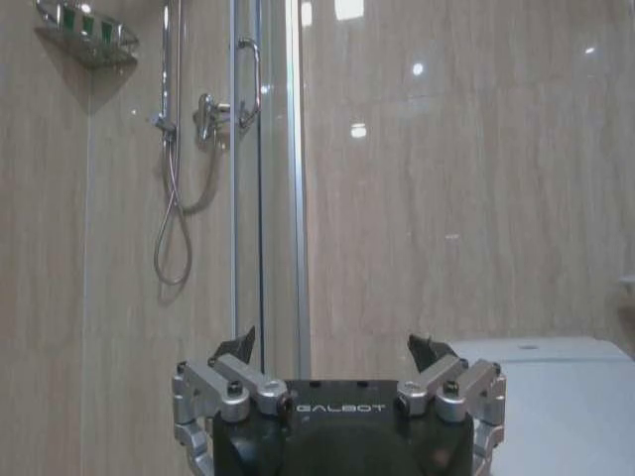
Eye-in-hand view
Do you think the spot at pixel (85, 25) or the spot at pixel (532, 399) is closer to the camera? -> I'd say the spot at pixel (532, 399).
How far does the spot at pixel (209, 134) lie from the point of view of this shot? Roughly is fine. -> Its depth is about 1116 millimetres.
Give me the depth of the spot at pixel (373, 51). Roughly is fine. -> Roughly 1167 millimetres from the viewpoint.
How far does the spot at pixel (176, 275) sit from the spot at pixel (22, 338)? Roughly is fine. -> 461 millimetres or so.
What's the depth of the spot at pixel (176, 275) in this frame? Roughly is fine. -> Looks like 1156 millimetres.
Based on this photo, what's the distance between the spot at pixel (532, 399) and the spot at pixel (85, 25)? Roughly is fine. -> Looks like 1593 millimetres.
